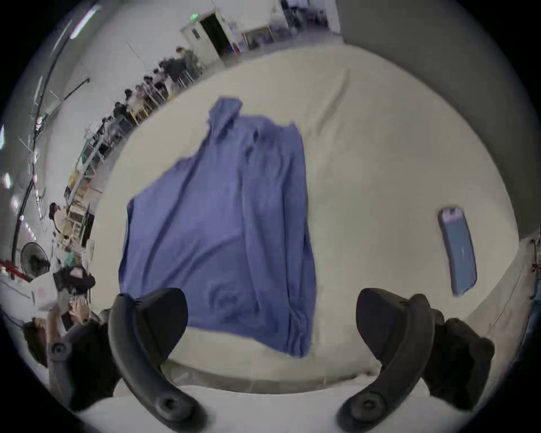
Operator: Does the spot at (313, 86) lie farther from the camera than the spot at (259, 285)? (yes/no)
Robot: Yes.
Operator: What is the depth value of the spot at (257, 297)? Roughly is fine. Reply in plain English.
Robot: Somewhere near 0.22 m.
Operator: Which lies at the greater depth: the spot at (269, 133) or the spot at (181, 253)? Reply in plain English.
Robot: The spot at (269, 133), it's more distant.
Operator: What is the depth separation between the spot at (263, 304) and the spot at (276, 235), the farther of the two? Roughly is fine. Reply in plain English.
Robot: I'd say 0.04 m.
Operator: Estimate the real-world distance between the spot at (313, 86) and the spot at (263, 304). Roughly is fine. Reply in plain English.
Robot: roughly 0.60 m
